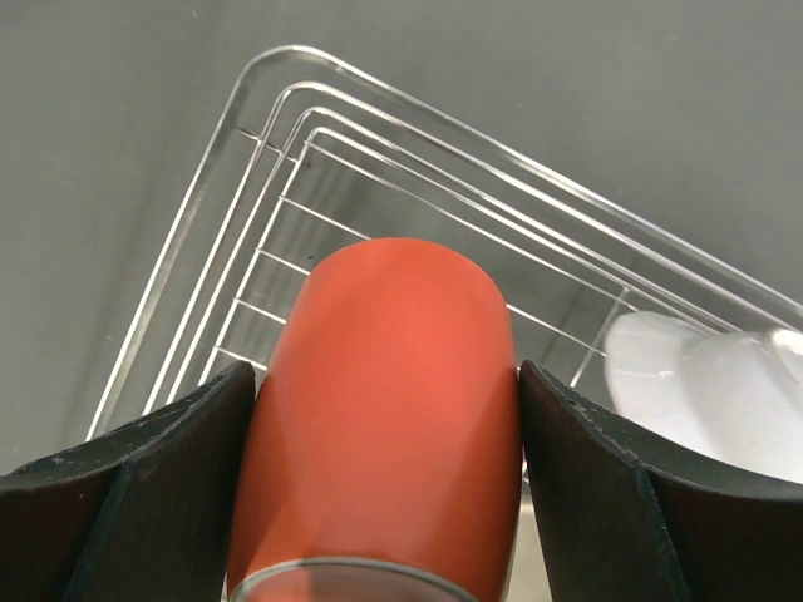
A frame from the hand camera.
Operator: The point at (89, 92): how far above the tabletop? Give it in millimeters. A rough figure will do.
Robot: It's 0 millimeters up.
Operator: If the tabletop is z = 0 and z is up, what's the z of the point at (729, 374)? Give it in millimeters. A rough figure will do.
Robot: It's 117 millimeters up.
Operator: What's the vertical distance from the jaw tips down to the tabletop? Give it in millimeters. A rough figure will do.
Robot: The tips are 145 millimeters up.
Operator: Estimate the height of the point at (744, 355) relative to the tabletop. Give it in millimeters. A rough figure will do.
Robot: Its height is 111 millimeters.
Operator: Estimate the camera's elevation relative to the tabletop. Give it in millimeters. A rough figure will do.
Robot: It's 285 millimeters up.
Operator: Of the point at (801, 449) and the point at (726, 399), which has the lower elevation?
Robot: It's the point at (726, 399).
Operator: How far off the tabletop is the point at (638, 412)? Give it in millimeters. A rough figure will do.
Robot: Its height is 124 millimeters.
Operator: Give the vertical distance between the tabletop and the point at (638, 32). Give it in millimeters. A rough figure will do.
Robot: Its height is 0 millimeters.
